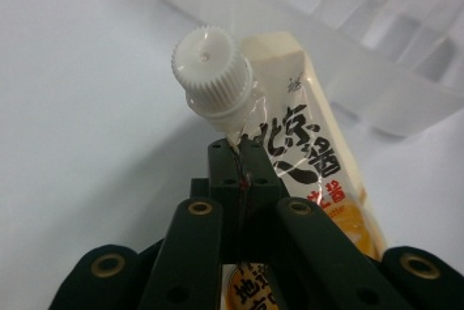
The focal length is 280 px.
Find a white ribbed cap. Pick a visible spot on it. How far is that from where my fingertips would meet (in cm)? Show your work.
Where the fingertips would meet: pixel (230, 172), depth ≈ 11.4 cm
White ribbed cap: pixel (209, 64), depth ≈ 8.4 cm
Ahead = object depth - fingertip depth = 8.4 - 11.4 = -3.0 cm
Right of the fingertips ≈ -0.9 cm
Down from the fingertips ≈ -3.4 cm
Distance = √(ahead² + right² + down²) = √((-3.0)² + (-0.9)² + (-3.4)²) = 4.6 cm
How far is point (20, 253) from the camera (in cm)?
13.4
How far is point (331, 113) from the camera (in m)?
0.107
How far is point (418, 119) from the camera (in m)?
0.152
